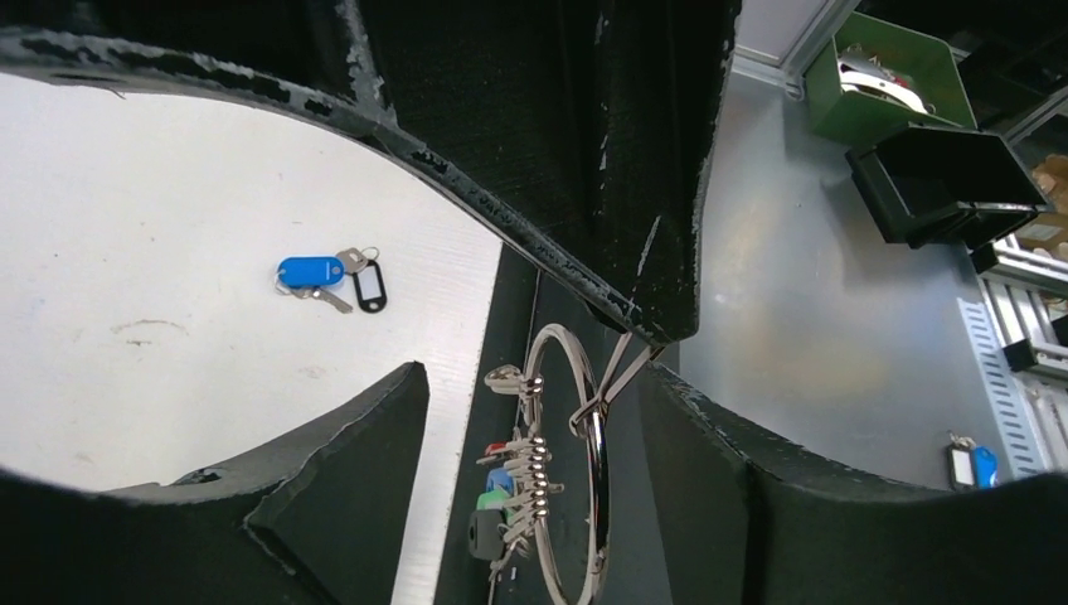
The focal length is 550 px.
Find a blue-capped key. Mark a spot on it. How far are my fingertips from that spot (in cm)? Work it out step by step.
Where the fingertips would meet: at (535, 376), depth ≈ 14.9 cm
Blue-capped key: at (305, 271), depth ≈ 41.0 cm
Forward = object depth − fingertip depth = 41.0 − 14.9 = 26.1 cm
Right of the fingertips ≈ -17.6 cm
Down from the fingertips ≈ -4.6 cm
Distance = √(forward² + right² + down²) = √(26.1² + (-17.6)² + (-4.6)²) = 31.8 cm
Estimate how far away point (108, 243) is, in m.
0.396
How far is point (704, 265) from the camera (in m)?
0.529
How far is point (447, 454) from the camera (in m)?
0.385
